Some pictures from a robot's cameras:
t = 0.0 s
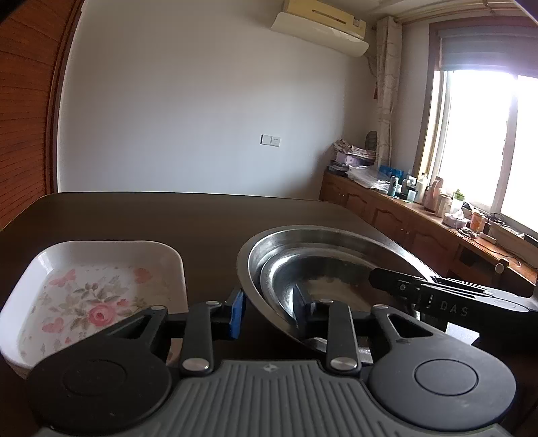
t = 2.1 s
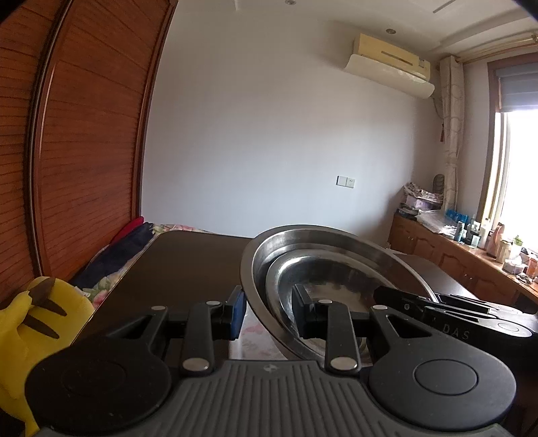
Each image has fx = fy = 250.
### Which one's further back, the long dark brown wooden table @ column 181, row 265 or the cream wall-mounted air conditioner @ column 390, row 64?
The cream wall-mounted air conditioner

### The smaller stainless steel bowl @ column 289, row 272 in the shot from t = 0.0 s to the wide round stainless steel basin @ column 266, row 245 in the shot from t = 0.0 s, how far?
2.9 centimetres

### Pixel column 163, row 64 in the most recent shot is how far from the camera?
177.6 centimetres

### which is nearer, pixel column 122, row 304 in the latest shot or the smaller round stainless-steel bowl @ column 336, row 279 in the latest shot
The smaller round stainless-steel bowl @ column 336, row 279 in the latest shot

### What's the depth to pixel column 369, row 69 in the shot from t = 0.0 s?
199.6 centimetres

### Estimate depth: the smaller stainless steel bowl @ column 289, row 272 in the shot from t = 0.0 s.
19.6 centimetres

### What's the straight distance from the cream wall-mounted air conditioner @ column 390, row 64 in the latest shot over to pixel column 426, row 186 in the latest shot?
127.6 centimetres

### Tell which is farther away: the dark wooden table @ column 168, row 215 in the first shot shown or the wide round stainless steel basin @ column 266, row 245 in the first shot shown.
The dark wooden table

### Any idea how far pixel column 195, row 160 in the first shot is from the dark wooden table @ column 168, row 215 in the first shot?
178.7 centimetres

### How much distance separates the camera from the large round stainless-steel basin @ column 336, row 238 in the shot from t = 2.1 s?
22.6 centimetres

